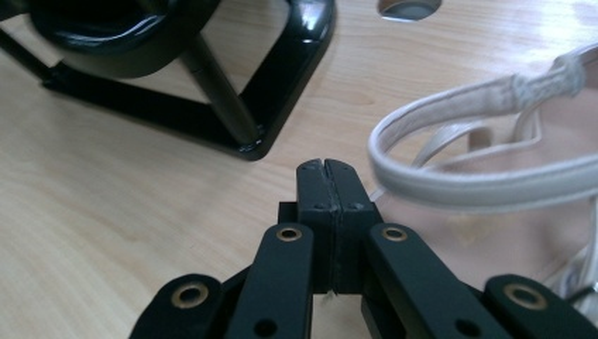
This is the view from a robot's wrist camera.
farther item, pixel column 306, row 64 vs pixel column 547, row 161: Pixel column 306, row 64
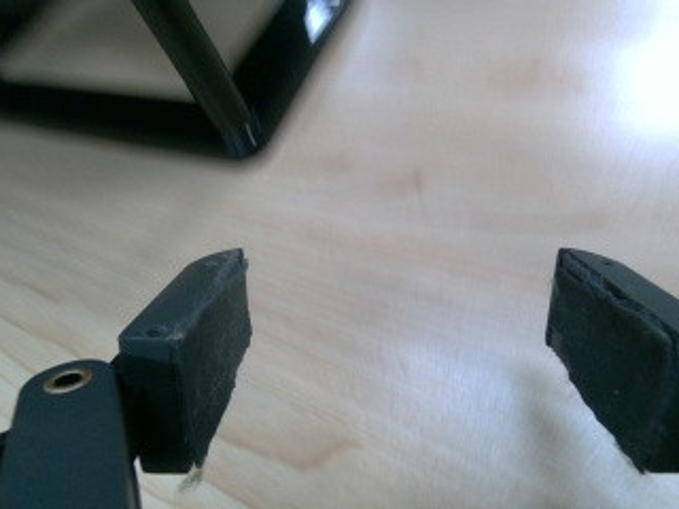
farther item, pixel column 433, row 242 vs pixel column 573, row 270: Pixel column 433, row 242
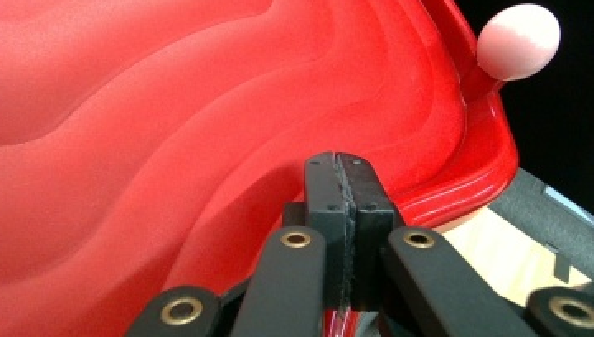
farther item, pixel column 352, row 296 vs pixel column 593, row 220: Pixel column 593, row 220
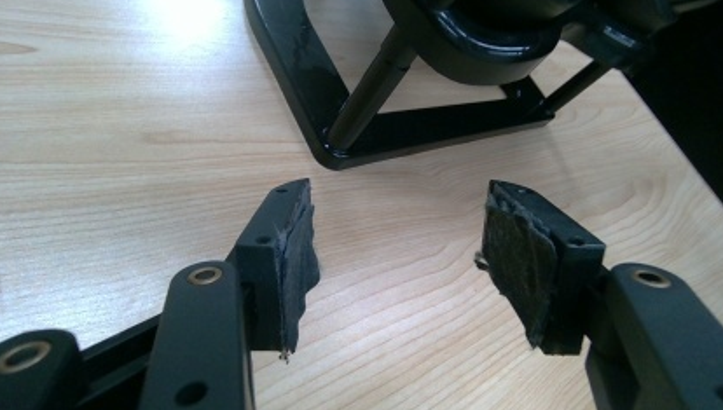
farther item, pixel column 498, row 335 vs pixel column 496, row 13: Pixel column 498, row 335
